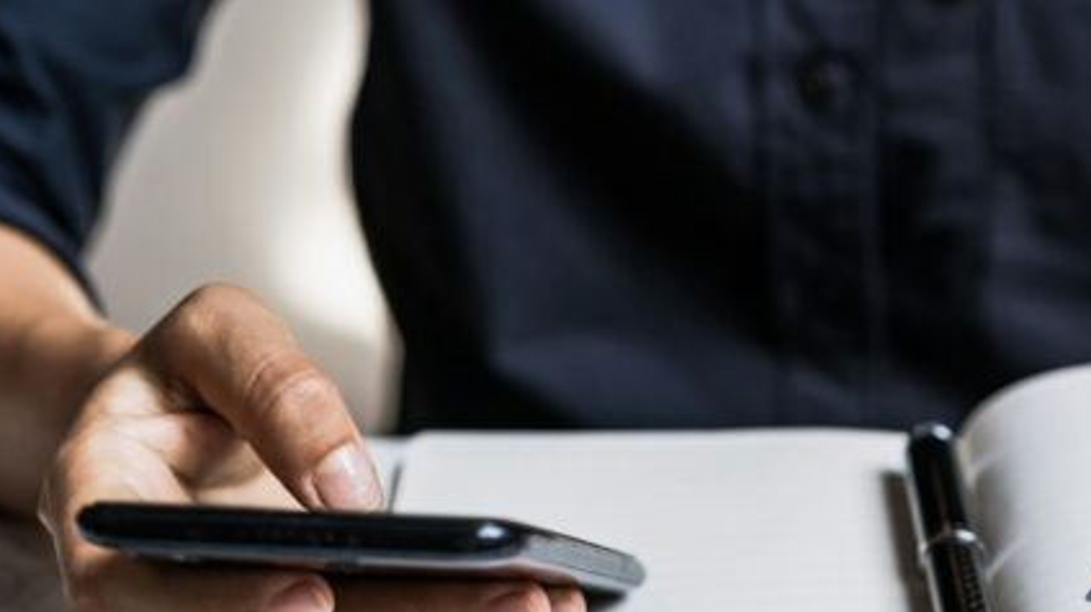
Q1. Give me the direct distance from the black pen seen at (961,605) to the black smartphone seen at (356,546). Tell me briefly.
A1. 11.9 cm or so.

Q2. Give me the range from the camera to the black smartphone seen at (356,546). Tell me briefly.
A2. 44.9 cm.

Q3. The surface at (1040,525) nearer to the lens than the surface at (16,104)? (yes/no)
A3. yes

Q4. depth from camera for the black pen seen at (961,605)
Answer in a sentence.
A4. I'd estimate 51.9 cm.

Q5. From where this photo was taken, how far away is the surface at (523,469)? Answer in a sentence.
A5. That's 58.2 cm.

